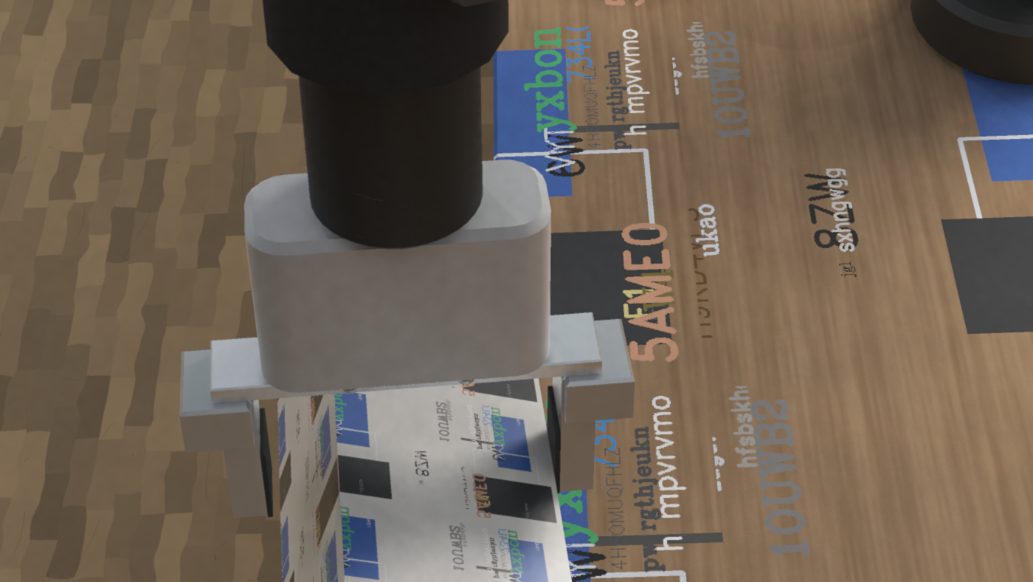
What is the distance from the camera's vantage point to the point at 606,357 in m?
0.61

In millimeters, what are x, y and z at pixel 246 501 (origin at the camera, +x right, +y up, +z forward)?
(-84, -65, 624)

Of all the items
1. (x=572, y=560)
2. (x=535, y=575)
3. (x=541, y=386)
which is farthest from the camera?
(x=541, y=386)

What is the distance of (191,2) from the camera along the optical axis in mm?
2077

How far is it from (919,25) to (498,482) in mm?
446

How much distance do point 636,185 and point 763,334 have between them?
10.7cm

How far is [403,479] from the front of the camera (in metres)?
0.61

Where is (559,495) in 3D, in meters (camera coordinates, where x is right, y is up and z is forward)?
(0.017, -0.080, 0.790)

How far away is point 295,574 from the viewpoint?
0.64m

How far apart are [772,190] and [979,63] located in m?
0.13

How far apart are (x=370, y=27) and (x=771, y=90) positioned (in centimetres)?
49.5

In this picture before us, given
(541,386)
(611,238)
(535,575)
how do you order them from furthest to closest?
(611,238) > (541,386) > (535,575)

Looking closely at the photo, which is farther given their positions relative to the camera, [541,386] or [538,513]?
[541,386]

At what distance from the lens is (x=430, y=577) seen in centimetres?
58.3

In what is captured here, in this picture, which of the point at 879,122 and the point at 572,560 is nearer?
the point at 572,560

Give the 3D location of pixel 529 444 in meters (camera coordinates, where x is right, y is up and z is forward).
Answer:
(0.004, -0.049, 0.640)

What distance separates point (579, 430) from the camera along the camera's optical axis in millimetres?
619

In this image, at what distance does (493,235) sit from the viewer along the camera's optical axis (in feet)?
1.82

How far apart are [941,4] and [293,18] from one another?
0.52m

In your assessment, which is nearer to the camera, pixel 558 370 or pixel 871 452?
pixel 558 370

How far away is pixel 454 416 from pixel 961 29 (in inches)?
16.31

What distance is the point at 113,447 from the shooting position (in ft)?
5.45

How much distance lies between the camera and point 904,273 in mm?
869
